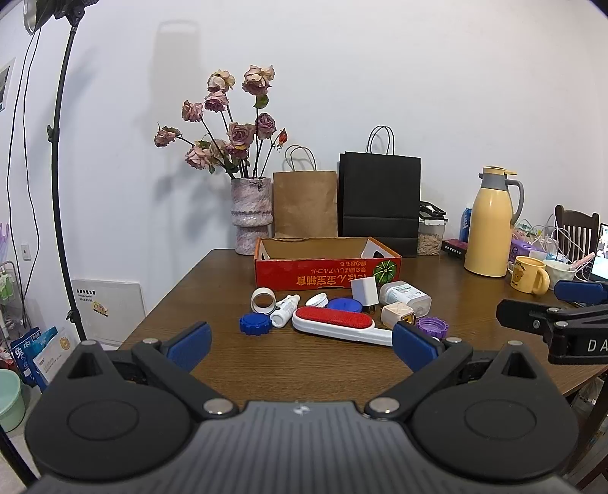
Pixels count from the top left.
How far does the spot at pixel x=307, y=70 lie from the point of view of this shot (centimeters)? Roughly is fine. Write numbers in words.
Answer:
eighty-four centimetres
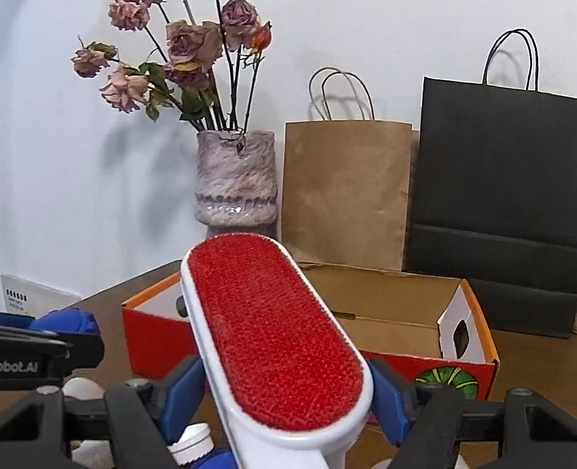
How far does the spot at pixel x=53, y=13 lie from the point of view of this shot (centimeters)? Roughly is fine. Write numbers in words.
Answer:
eighty-five centimetres
